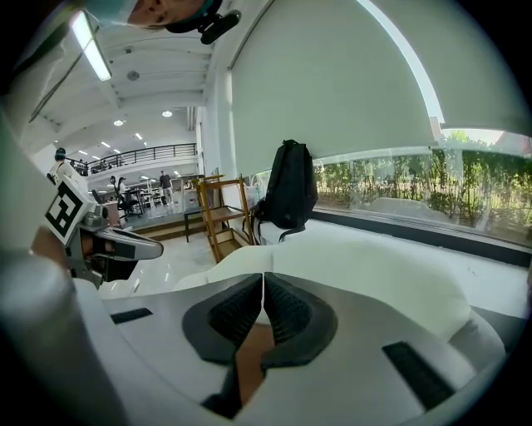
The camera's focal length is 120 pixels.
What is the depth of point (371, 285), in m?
0.165
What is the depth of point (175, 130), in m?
5.155
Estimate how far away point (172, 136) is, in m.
5.160
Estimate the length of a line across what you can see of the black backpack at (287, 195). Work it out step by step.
True size: about 28.2 cm
Edge pixels: (268, 187), (313, 207)
Size in pixels = sqrt((313 - 268)^2 + (207 - 187)^2) = 49 px
